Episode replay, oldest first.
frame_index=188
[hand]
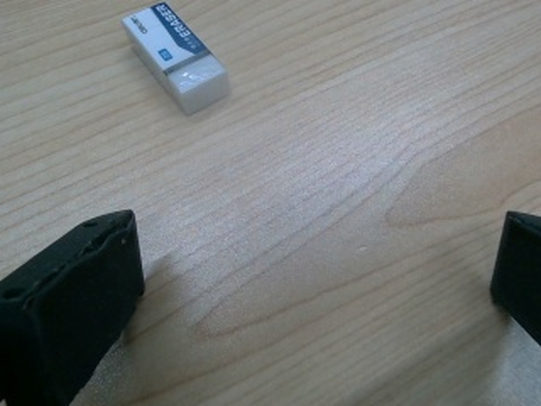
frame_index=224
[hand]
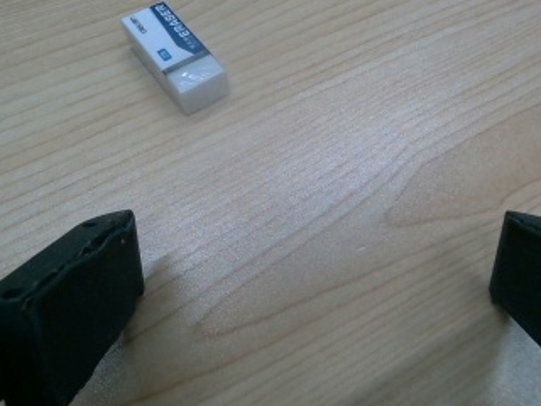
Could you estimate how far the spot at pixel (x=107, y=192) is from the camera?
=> About 11.2 cm
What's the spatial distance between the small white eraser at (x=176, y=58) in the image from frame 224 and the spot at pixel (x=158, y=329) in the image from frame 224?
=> About 8.3 cm
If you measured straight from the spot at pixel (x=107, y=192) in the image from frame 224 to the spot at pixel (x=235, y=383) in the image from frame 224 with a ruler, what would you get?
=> About 6.6 cm
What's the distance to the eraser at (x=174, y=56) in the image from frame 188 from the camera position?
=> About 12.0 cm
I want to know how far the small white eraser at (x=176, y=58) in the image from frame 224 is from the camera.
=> About 12.0 cm
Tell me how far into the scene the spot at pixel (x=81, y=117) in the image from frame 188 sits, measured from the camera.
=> About 12.5 cm
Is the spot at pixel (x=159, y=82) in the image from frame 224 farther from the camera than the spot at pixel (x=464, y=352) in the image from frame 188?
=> Yep
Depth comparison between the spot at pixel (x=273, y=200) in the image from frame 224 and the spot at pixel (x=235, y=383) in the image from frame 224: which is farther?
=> The spot at pixel (x=273, y=200) in the image from frame 224
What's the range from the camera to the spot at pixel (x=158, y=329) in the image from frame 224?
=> About 9.4 cm
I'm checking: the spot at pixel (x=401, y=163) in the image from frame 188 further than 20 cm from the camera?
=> Nope
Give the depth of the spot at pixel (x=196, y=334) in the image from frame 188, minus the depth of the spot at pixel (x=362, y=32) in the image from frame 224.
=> -4.8 cm
